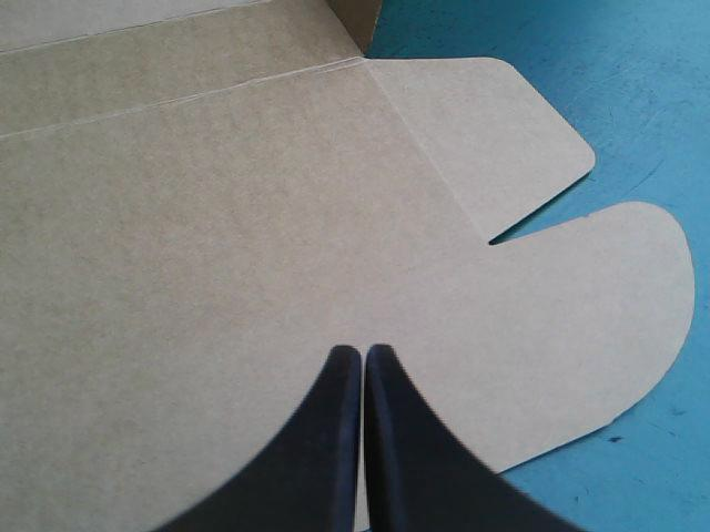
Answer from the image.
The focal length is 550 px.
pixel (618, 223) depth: 12.2 inches.
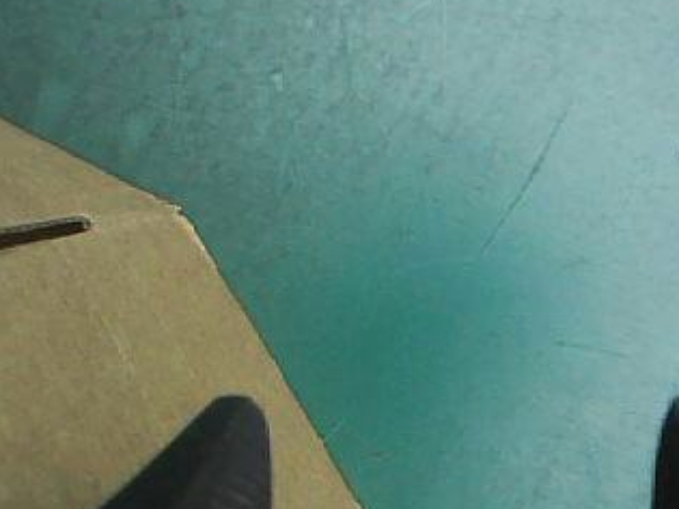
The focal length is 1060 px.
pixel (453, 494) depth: 10.6 inches.
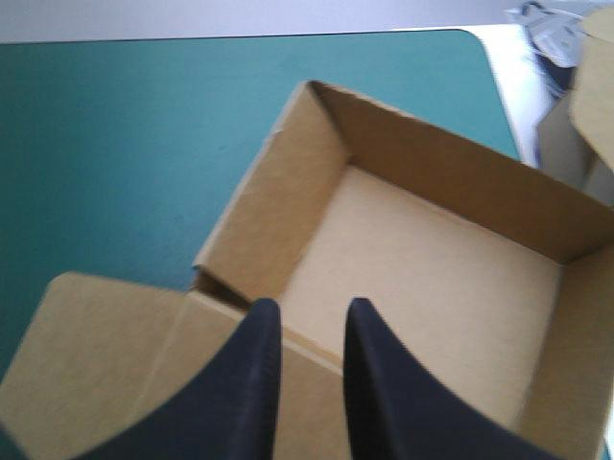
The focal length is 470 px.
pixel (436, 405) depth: 2.9 inches.
